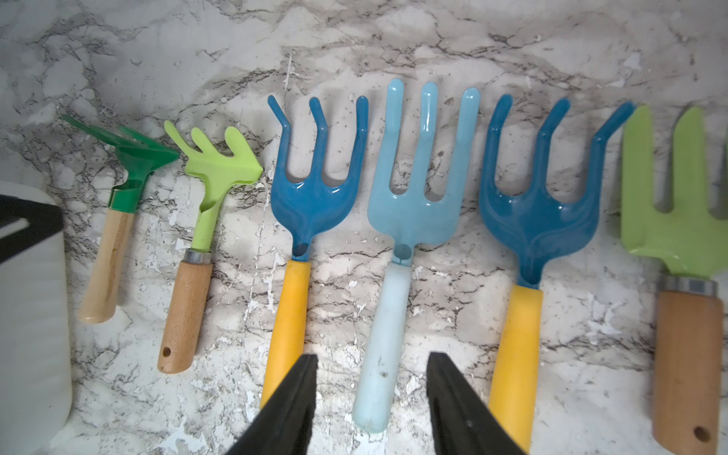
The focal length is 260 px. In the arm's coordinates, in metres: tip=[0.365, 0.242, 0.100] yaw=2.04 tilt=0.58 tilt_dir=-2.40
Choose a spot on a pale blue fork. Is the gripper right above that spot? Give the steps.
Pale blue fork: at (417, 197)
Where the gripper would land: (385, 321)
Error right in the image ≈ 0.022 m
Error up in the image ≈ 0.077 m
Image right, in the arm's axes = (cos(yaw), sin(yaw)) = (cos(2.04), sin(2.04)) = (-0.452, 0.892)
Image up, in the arm's axes = (-sin(yaw), cos(yaw)) = (-0.892, -0.452)
Move = error right × image right + error up × image up = 0.022 × (-0.452, 0.892) + 0.077 × (-0.892, -0.452) = (-0.079, -0.015) m
Target = tip + move = (0.365, 0.242) + (-0.079, -0.015) = (0.286, 0.227) m
Distance to move = √((-0.079)² + (-0.015)²) = 0.080 m
Lined up (within 0.02 m)? 0.080 ≥ 0.02, so no
